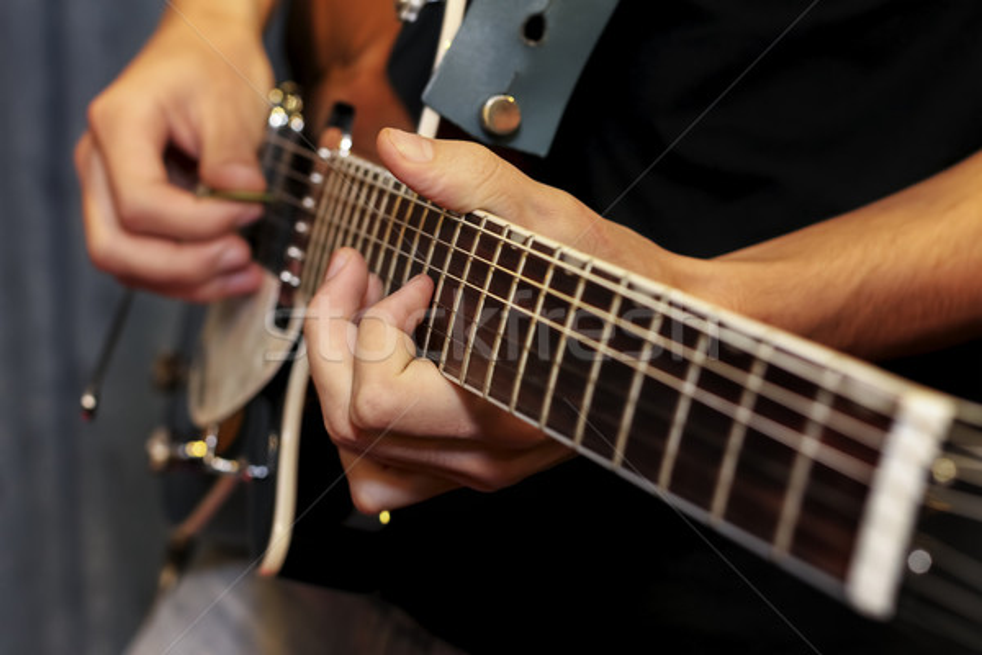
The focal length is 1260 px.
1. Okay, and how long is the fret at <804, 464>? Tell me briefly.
51mm end to end.
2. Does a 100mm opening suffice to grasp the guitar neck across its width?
Yes.
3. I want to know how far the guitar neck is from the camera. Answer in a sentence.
I'd estimate 371mm.
